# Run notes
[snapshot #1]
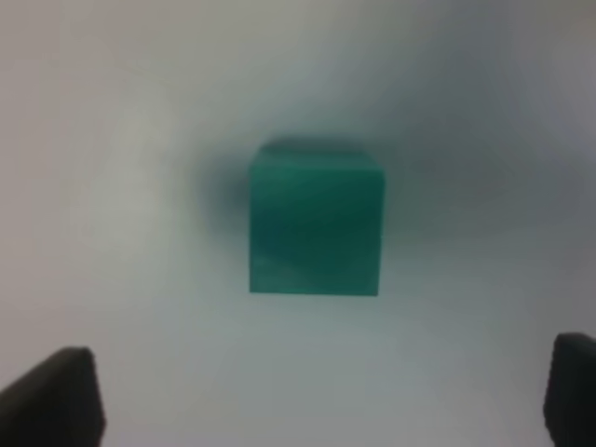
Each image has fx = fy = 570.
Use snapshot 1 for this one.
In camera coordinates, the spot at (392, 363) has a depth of 228 mm.
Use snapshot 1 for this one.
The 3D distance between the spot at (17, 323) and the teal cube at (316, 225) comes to 134 mm.
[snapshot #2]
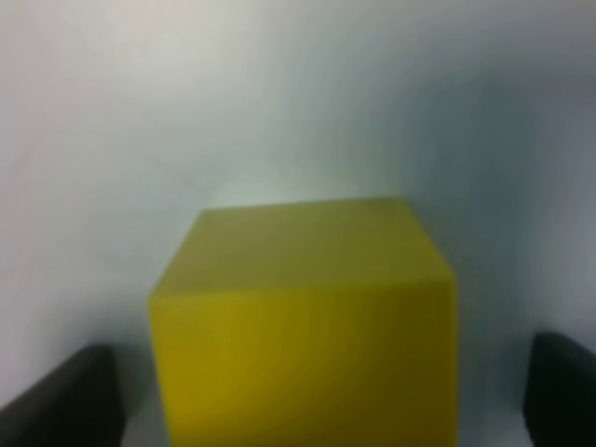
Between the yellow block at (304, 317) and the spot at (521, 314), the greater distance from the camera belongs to the spot at (521, 314).
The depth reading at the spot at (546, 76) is 111 mm.
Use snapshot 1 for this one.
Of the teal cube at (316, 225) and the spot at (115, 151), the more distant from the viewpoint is the spot at (115, 151).
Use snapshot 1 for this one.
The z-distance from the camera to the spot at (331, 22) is 198 mm.
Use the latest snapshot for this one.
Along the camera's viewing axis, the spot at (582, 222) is 120 mm out.
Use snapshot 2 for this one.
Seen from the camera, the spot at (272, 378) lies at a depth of 83 mm.
